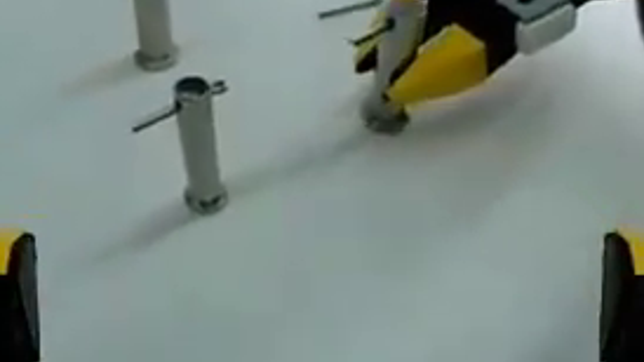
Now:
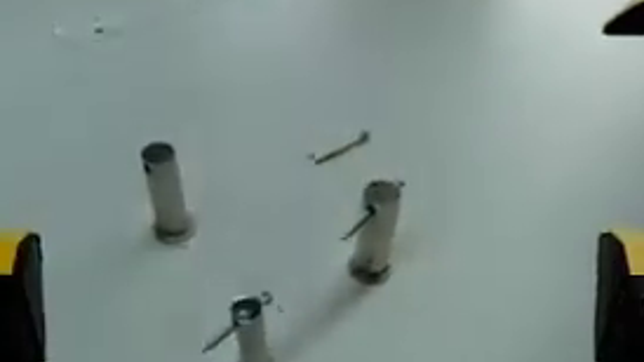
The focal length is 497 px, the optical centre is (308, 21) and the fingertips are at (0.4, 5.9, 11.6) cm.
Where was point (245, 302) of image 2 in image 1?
[192, 80]
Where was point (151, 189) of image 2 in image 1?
[136, 4]
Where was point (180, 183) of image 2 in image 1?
[168, 7]
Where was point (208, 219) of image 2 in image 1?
[194, 54]
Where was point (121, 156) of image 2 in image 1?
out of view
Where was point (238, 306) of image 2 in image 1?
[183, 86]
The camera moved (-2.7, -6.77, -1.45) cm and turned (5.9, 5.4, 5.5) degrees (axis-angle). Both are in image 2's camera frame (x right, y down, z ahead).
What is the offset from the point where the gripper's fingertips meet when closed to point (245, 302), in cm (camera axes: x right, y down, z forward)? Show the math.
Match in image 1: (192, 80)
Lens distortion: too large to triangulate
Depth ≈ 17.4 cm
Right of the camera ≈ -2.5 cm
Down from the camera ≈ 11.2 cm
Offset = (right, down, depth) − fingertips = (-2.5, 11.2, 17.4) − (0.4, 5.9, 11.6) = (-2.9, 5.3, 5.8) cm
Is that point where the fingertips would close? no
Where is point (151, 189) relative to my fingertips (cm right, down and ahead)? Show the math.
Match in image 1: (136, 4)
Lens distortion: too large to triangulate
Depth ≈ 25.5 cm
Right of the camera ≈ -8.7 cm
Down from the camera ≈ 9.3 cm
Offset = (right, down, depth) − fingertips = (-8.7, 9.3, 25.5) − (0.4, 5.9, 11.6) = (-9.1, 3.4, 13.9) cm
Is that point where the fingertips would close? no
